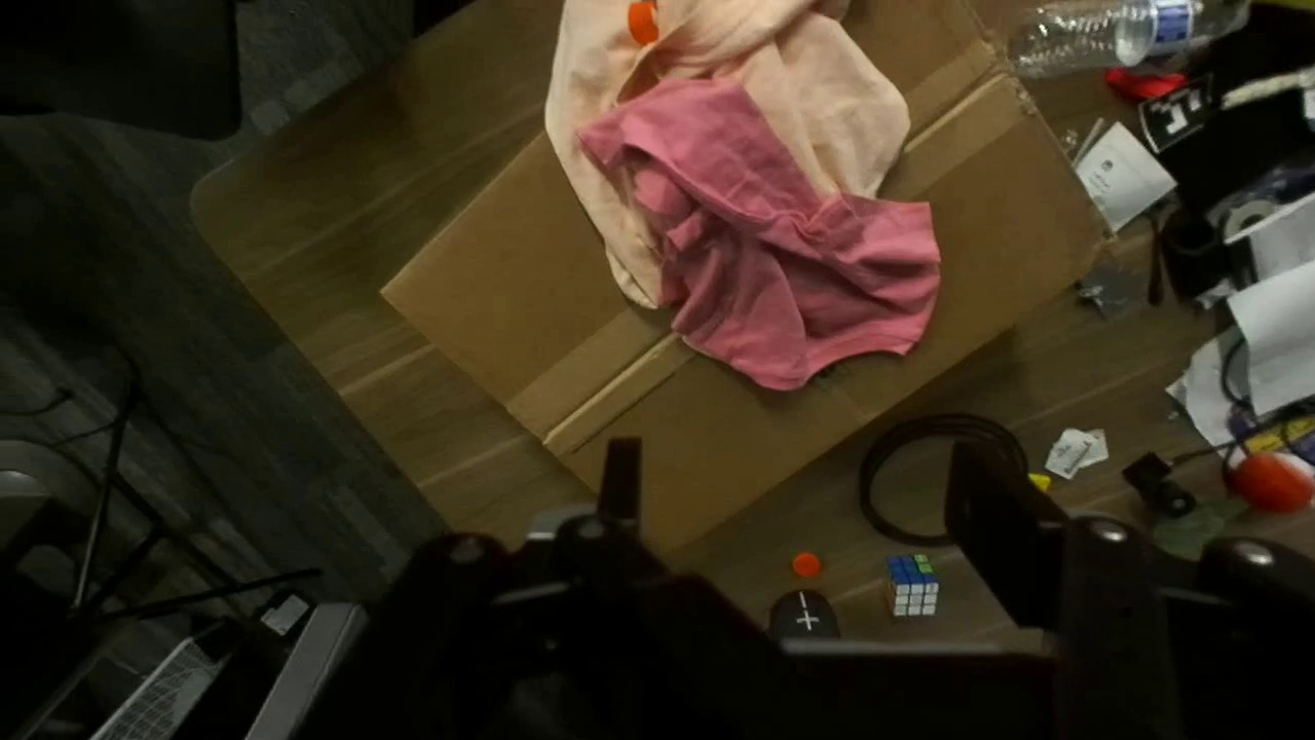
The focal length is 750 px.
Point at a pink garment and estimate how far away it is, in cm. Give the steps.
Position in the image: (801, 270)
Opposite edges: (581, 130), (915, 342)
Apparent span = √((915 - 581)² + (342 - 130)²) = 396 px
Physical span ≈ 30.6 cm
Distance = focal length · physical span / apparent span = 750 · 30.6 / 396 = 58.0 cm
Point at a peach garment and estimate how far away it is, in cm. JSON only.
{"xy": [768, 44], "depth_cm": 47.2}
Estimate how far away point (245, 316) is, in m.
1.699
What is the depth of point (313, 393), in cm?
179.7
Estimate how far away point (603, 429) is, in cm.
65.3
